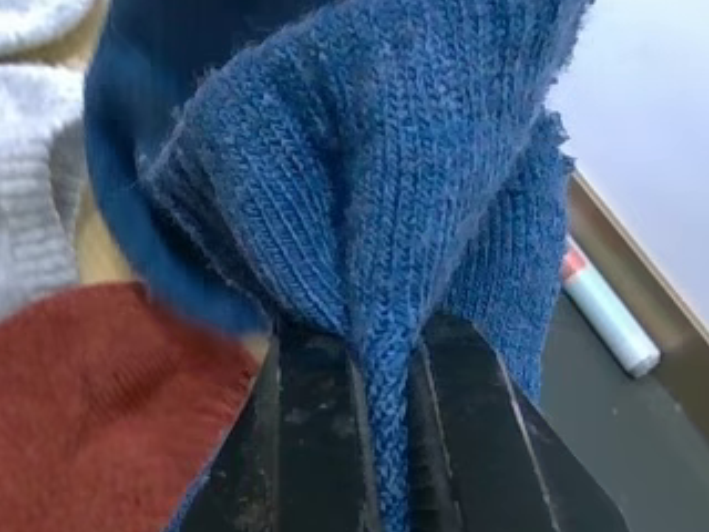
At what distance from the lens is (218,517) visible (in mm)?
65

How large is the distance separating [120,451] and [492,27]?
14.7 centimetres

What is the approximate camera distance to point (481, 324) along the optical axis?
0.10 m

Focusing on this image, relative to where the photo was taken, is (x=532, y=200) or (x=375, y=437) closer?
(x=375, y=437)

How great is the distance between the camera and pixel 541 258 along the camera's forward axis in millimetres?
110

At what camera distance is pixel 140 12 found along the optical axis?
19.0 cm

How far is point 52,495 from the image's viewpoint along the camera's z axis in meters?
0.19

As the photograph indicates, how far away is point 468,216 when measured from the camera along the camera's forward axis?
9.4 centimetres

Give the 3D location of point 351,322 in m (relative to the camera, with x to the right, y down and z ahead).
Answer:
(0.000, 0.005, 0.084)

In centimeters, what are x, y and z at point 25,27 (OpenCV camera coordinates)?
(-10.1, -7.3, 25.6)

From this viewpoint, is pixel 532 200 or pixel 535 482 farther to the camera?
pixel 532 200

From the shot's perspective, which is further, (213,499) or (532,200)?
(532,200)

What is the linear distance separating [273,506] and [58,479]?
0.486 ft

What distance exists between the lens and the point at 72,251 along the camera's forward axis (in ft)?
0.73

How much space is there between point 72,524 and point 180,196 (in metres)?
0.12

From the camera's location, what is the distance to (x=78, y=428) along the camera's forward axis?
8.02 inches

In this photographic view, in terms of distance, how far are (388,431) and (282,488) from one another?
1.4cm

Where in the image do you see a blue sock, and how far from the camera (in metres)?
[402,134], 0.090 metres
